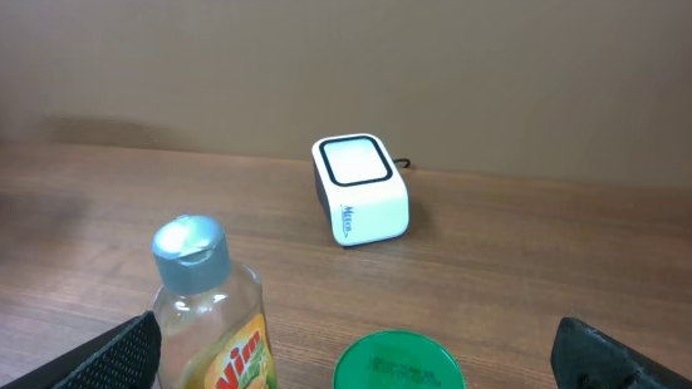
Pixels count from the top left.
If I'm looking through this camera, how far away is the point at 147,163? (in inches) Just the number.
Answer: 28
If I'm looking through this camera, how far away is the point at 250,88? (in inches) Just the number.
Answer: 26
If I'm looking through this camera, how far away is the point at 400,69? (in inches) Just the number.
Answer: 23
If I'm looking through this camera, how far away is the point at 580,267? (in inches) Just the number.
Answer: 16
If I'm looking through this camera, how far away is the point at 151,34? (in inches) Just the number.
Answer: 26
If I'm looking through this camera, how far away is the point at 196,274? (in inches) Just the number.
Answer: 7
